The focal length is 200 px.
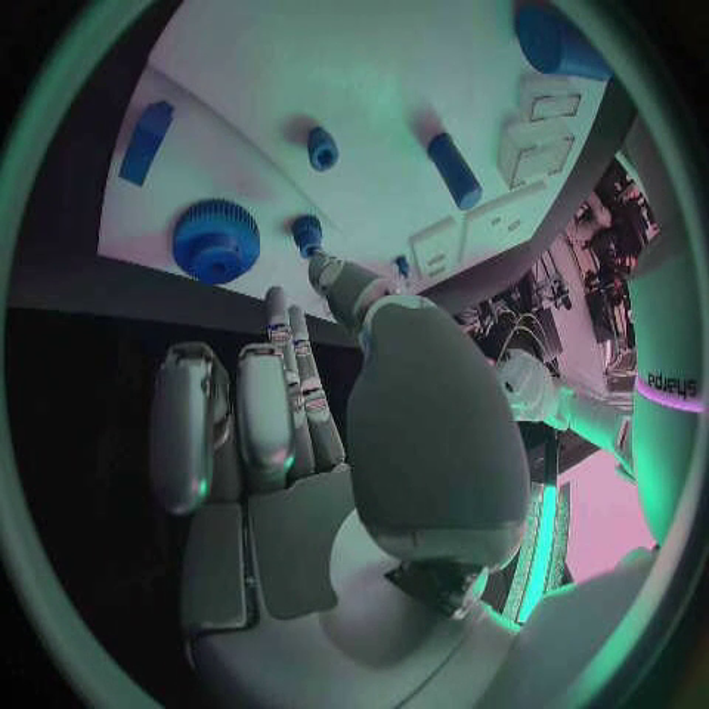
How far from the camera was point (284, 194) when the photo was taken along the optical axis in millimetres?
106

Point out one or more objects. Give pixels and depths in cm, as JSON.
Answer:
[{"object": "blue gear", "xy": [216, 241], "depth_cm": 9.6}]

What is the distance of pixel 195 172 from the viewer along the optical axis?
0.225 feet

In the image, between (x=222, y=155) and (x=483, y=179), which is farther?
(x=483, y=179)

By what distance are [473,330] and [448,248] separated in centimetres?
148.1

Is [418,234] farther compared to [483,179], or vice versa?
[418,234]

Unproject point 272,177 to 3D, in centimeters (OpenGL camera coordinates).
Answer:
(-4.4, 8.2, -9.3)

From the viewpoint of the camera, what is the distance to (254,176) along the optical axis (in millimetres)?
88

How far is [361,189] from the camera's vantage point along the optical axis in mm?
114

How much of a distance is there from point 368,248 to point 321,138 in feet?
0.41

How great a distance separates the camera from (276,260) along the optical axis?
163 millimetres

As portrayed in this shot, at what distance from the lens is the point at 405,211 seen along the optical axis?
14.8cm

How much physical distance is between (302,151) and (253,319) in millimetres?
213

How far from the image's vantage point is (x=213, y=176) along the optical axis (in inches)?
3.01

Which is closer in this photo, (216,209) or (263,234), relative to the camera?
(216,209)

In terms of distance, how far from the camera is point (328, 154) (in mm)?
72

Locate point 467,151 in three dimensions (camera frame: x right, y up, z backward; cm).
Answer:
(8.6, 11.8, -10.1)
